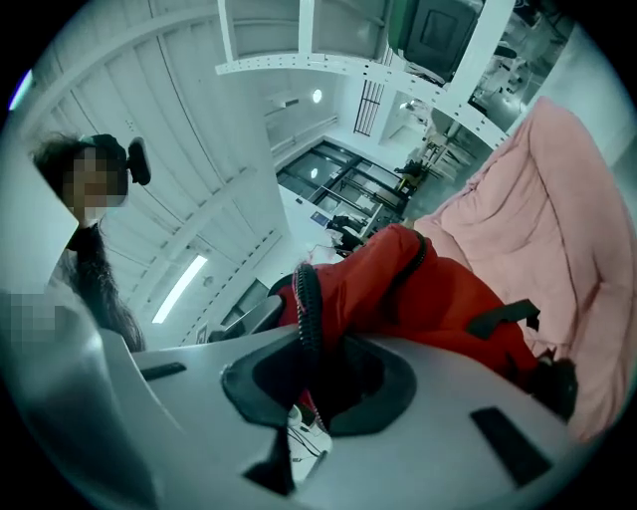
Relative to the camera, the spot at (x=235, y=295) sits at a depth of 2.8 m.
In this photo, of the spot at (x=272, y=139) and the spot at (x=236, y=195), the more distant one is the spot at (x=272, y=139).
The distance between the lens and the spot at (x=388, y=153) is 4.6 m.
